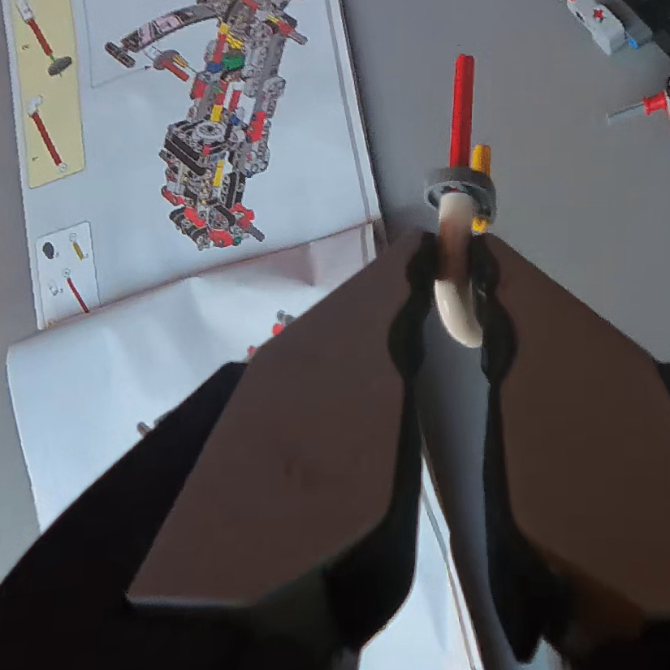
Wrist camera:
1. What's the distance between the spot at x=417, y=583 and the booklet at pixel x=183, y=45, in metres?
Roughly 0.282 m.
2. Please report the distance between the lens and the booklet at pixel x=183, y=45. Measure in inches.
Roughly 13.6 in.
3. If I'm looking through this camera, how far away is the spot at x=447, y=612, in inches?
Roughly 10.0 in.
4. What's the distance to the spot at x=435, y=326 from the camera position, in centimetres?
28.1 cm or so.
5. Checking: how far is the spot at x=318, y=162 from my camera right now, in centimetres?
Around 30.6 cm.
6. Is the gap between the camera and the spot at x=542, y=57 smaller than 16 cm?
no
